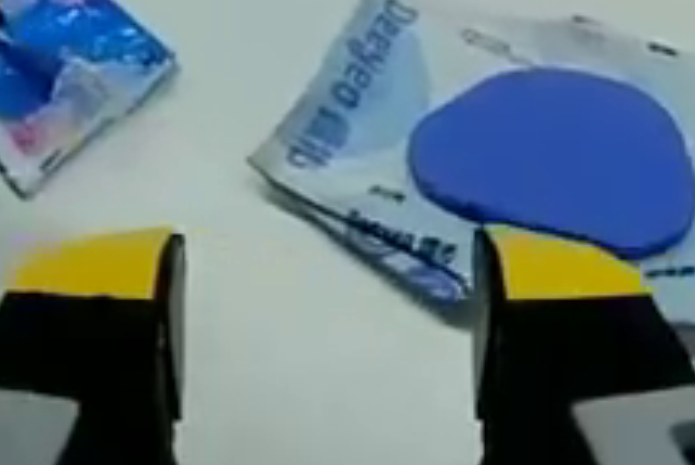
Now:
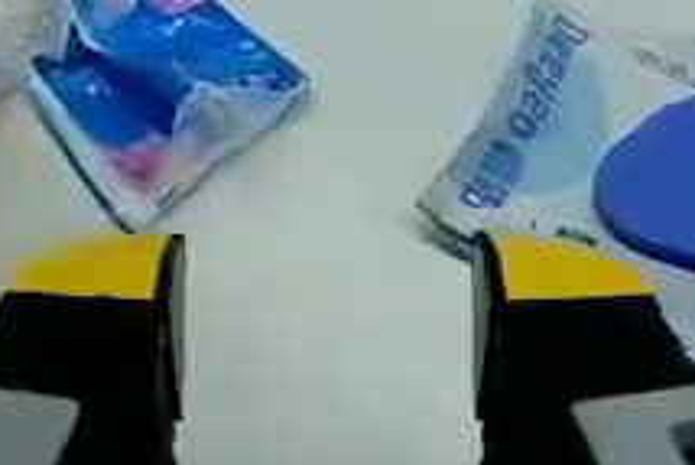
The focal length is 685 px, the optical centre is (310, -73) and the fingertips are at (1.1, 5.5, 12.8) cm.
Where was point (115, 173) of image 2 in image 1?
[10, 142]
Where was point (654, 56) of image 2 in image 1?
[479, 35]
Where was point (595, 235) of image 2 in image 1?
[407, 193]
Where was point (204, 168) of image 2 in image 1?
[82, 136]
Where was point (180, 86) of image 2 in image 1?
[58, 61]
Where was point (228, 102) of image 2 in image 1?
[103, 77]
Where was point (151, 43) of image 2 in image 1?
[50, 33]
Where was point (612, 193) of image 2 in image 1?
[425, 156]
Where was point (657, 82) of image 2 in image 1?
[479, 58]
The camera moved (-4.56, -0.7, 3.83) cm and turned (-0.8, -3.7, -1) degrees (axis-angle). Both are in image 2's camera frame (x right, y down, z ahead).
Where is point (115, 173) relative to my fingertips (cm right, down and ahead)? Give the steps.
Same point in image 1: (10, 142)
Lens distortion: too large to triangulate
Depth by eye: about 27.7 cm
Right of the camera: about -8.6 cm
Down from the camera: about 10.8 cm
Offset = (right, down, depth) - fingertips = (-8.6, 10.8, 27.7) - (1.1, 5.5, 12.8) = (-9.7, 5.3, 14.9) cm
Between the fingers? no
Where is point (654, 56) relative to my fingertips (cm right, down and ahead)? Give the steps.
Same point in image 1: (479, 35)
Lens distortion: too large to triangulate
Depth by eye: about 24.2 cm
Right of the camera: about 13.5 cm
Down from the camera: about 5.1 cm
Offset = (right, down, depth) - fingertips = (13.5, 5.1, 24.2) - (1.1, 5.5, 12.8) = (12.4, -0.4, 11.4) cm
Between the fingers? no
